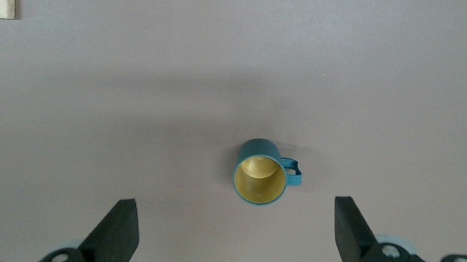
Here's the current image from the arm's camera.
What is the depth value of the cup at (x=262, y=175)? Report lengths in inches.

23.2

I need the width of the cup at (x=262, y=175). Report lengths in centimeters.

9.1

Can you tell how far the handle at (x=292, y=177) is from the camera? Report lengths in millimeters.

514

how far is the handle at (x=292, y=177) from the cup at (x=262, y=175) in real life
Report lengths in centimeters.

8.9

